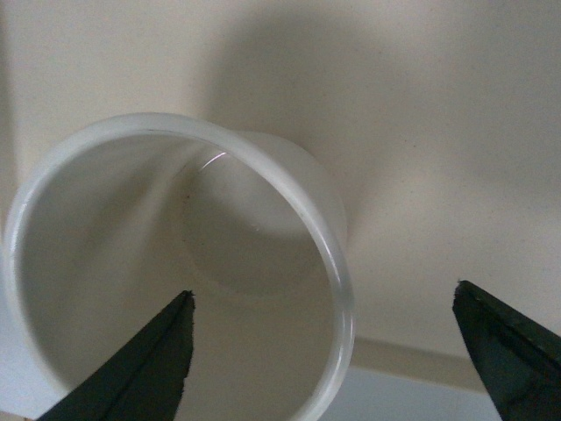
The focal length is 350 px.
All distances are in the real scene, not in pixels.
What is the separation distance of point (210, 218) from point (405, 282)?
97mm

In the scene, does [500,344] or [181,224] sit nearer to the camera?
[500,344]

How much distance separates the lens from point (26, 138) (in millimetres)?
184

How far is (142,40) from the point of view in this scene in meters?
0.158

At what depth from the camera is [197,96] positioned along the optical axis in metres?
0.160

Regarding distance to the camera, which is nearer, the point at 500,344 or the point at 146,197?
the point at 500,344

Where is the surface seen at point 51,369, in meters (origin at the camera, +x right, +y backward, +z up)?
(-0.063, -0.095, -0.043)

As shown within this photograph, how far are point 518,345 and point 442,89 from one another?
4.12 inches

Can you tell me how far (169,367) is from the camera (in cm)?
8.4

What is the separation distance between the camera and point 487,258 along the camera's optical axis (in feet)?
0.501

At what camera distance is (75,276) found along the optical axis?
0.110 metres

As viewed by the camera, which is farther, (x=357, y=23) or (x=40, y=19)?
(x=40, y=19)

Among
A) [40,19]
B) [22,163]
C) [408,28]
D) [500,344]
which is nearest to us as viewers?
[500,344]

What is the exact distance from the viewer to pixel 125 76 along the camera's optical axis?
0.164 metres

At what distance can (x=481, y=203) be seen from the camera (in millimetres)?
148

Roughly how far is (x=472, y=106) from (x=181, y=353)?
0.141 m

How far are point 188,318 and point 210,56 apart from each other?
11.6 centimetres

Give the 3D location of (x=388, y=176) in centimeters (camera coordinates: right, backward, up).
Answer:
(4.7, -15.3, 1.7)

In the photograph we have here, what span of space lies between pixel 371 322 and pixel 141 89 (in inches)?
6.14

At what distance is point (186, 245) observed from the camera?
0.568 ft

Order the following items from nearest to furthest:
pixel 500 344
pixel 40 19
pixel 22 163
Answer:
pixel 500 344 < pixel 40 19 < pixel 22 163

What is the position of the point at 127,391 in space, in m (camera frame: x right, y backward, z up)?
(-0.030, -0.067, -0.034)

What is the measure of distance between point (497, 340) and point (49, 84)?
0.696 feet
